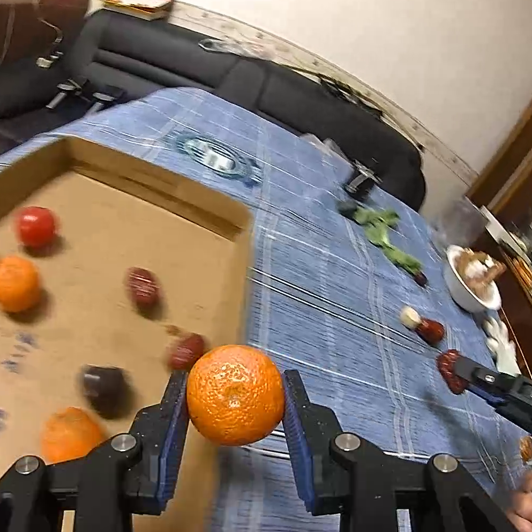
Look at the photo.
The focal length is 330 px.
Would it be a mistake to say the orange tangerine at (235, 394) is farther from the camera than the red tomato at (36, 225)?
yes
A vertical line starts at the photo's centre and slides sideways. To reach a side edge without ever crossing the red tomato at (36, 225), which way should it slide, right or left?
right
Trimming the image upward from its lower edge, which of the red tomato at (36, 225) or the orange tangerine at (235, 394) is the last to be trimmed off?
the red tomato
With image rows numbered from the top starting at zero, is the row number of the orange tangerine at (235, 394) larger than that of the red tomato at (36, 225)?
yes
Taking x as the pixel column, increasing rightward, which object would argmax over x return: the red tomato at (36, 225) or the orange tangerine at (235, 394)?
the orange tangerine
